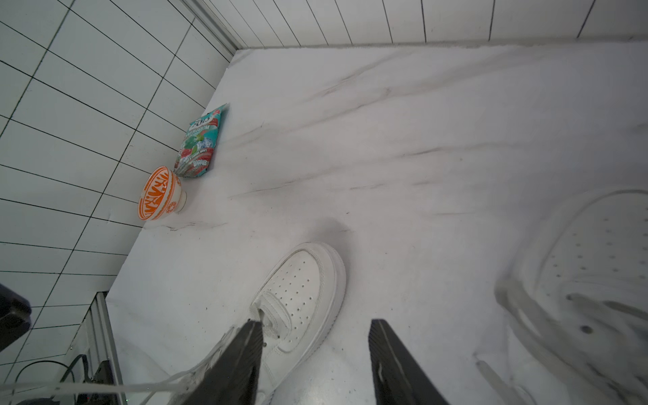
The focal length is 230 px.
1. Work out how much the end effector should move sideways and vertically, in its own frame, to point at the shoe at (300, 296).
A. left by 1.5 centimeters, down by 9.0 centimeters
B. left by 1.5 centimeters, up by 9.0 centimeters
A
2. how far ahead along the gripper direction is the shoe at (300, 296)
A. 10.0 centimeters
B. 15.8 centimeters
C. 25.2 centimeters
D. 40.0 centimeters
A
